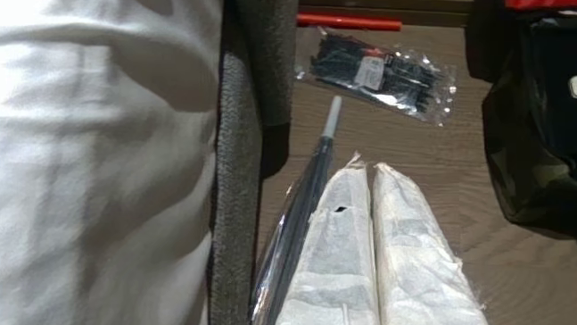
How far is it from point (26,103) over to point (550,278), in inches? 27.1 inches
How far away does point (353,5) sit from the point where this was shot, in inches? 34.7 inches
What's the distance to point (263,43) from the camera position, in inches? 21.4 inches
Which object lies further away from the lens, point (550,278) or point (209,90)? Point (550,278)
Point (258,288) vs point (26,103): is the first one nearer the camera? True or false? False
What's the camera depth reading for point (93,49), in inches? 9.5 inches
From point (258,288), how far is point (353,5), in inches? 17.8 inches
